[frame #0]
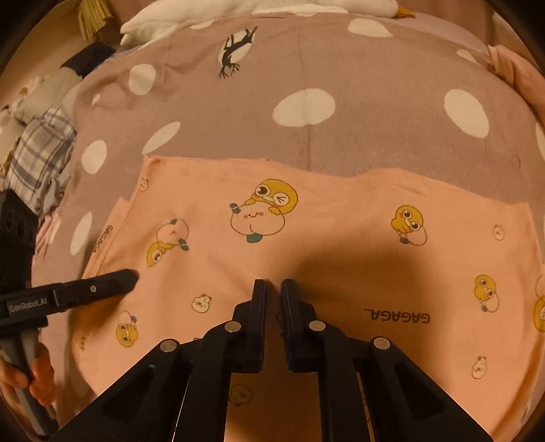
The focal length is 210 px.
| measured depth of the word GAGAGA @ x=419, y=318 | 0.082 m. |
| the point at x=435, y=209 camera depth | 0.101 m. |
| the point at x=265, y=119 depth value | 0.182 m. |
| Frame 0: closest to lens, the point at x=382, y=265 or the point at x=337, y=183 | The point at x=382, y=265. |
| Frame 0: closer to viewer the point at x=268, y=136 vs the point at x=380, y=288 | The point at x=380, y=288. |
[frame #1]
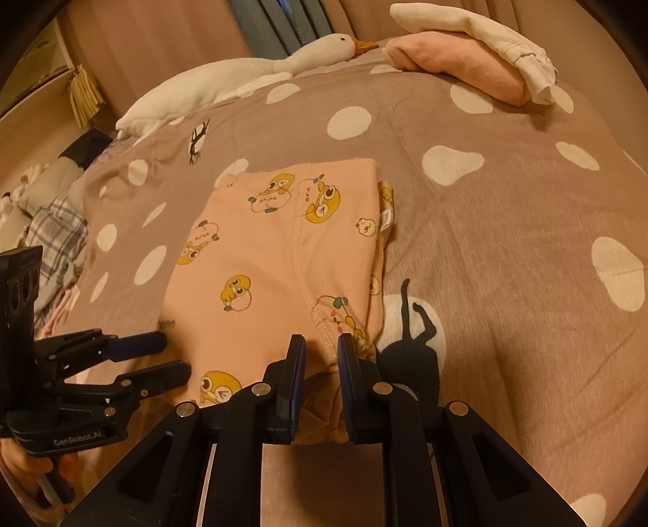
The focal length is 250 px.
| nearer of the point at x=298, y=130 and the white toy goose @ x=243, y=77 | The point at x=298, y=130. |
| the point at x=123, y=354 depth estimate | 0.138 m. |
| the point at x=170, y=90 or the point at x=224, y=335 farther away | The point at x=170, y=90. |
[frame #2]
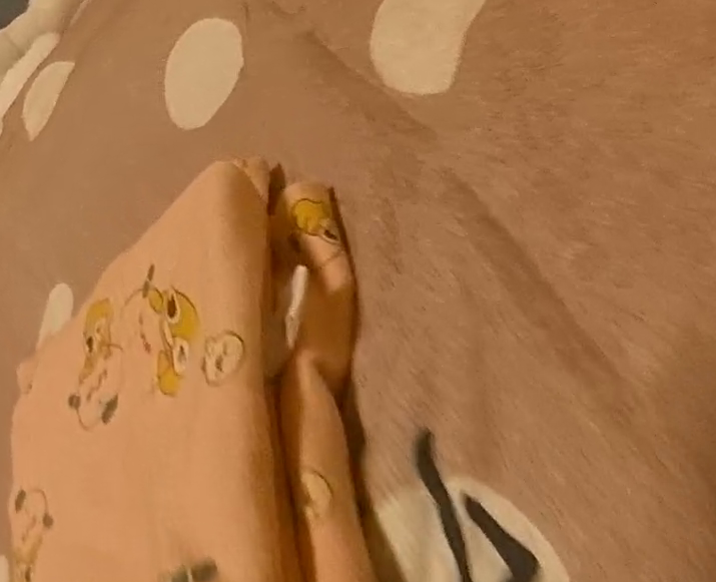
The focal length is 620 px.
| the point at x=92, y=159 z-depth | 0.353 m. |
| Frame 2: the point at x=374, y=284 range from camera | 0.144 m. |
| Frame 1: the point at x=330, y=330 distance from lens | 0.121 m. |
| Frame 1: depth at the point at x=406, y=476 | 0.043 m. |
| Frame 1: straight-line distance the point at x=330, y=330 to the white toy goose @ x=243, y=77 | 0.664 m. |
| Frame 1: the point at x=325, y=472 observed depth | 0.093 m. |
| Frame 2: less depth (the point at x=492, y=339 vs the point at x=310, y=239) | The point at x=492, y=339. |
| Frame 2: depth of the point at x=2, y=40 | 0.604 m. |
